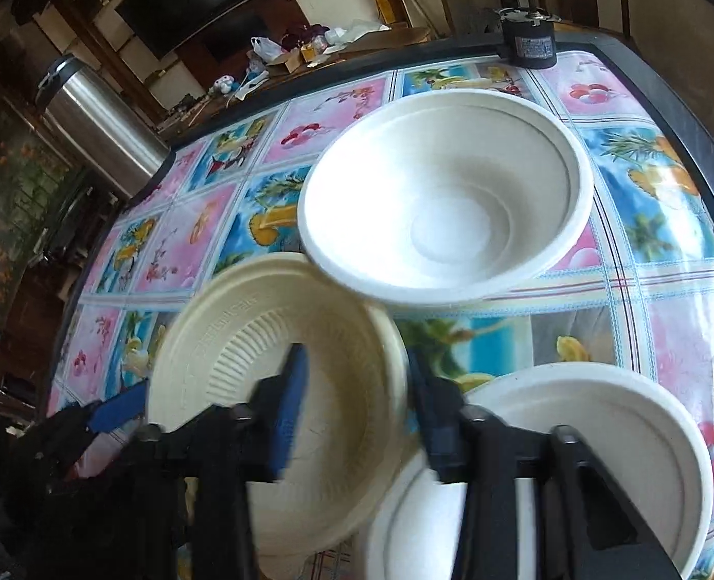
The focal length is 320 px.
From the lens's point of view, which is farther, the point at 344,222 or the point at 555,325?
the point at 344,222

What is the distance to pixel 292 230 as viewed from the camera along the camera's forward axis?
0.234 meters

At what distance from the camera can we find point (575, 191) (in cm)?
10.6

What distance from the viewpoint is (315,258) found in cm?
14.0

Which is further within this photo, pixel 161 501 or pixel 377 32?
pixel 377 32

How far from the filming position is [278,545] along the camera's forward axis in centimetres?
9.3

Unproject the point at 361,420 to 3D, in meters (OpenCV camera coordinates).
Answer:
(0.002, 0.064, 0.147)

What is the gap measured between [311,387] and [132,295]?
0.269 m

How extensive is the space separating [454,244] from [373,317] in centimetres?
8.4

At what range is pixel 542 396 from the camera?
88 millimetres

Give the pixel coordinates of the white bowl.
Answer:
[447, 194]

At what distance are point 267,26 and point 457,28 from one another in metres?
1.253

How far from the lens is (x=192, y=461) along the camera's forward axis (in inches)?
2.54

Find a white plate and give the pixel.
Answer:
[617,436]

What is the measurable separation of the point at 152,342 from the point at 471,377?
26.1 centimetres

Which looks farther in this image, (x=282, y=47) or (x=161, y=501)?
(x=282, y=47)

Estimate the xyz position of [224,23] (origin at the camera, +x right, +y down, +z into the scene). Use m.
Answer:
(-0.925, -1.840, 1.475)

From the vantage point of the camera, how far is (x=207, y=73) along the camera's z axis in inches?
73.51

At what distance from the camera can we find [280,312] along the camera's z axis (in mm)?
171
